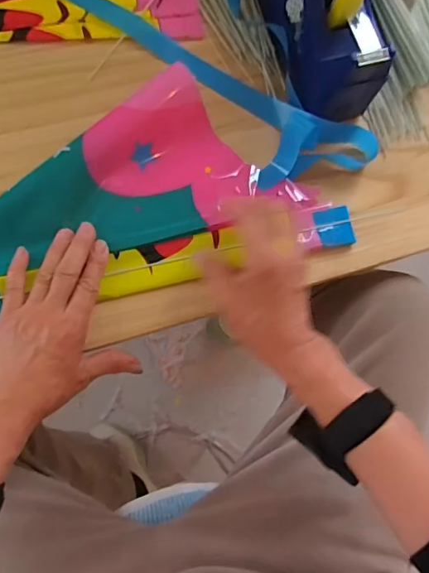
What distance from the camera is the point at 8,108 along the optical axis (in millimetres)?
470

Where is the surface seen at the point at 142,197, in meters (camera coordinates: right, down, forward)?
(-0.073, -0.088, 0.460)

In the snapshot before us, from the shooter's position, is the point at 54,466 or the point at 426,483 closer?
the point at 426,483

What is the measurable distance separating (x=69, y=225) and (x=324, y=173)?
10.68 inches

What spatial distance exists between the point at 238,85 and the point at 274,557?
46.3 cm

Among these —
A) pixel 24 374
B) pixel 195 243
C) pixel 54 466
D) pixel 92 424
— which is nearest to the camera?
pixel 24 374

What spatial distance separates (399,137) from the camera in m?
0.52

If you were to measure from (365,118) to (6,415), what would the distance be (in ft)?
1.52

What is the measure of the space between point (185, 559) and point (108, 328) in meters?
0.22

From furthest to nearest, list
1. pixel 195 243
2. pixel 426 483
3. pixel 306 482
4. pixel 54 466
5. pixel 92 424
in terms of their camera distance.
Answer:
pixel 92 424 > pixel 54 466 > pixel 195 243 > pixel 306 482 > pixel 426 483

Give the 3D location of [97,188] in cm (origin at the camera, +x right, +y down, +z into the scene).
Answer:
(-11.5, -9.5, 44.7)

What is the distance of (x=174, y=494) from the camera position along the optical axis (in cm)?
49.4

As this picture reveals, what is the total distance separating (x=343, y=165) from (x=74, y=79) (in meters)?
0.29

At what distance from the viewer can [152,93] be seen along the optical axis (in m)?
0.45

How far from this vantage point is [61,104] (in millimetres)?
480

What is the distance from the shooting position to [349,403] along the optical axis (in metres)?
0.34

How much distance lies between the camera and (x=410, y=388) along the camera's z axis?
477 millimetres

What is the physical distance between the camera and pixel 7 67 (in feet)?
1.54

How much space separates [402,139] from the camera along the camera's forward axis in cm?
51.8

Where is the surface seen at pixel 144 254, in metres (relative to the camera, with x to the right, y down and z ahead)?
(-0.070, -0.031, 0.450)

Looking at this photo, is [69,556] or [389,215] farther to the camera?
[389,215]

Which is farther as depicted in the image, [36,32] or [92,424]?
[92,424]

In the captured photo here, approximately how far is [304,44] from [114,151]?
0.692ft
